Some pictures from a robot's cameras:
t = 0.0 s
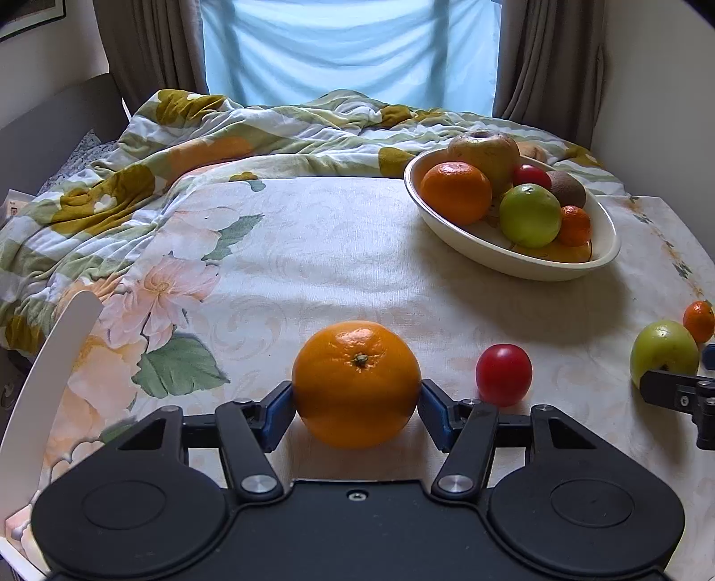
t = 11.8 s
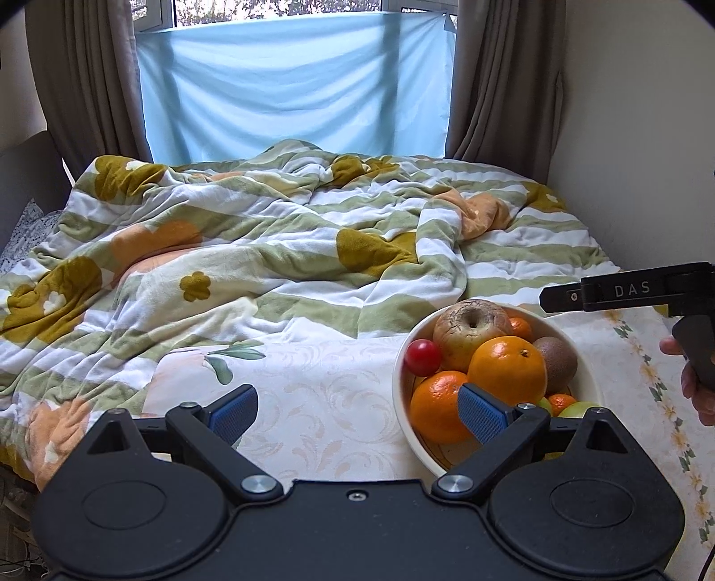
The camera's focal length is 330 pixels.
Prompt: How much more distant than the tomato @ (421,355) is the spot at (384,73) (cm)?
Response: Roughly 84.3 cm

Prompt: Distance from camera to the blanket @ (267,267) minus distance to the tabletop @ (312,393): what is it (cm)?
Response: Roughly 36.8 cm

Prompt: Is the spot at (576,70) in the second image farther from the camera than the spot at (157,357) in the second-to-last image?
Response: Yes

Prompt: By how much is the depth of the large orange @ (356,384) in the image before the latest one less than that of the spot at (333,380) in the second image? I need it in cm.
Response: 17.4 cm

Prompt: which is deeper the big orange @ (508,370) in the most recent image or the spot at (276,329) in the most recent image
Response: The spot at (276,329) in the most recent image

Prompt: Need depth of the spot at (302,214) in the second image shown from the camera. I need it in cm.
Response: Roughly 75.4 cm

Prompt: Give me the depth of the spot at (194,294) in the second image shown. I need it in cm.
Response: Roughly 59.5 cm

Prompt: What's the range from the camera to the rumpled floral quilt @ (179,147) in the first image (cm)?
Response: Roughly 71.2 cm

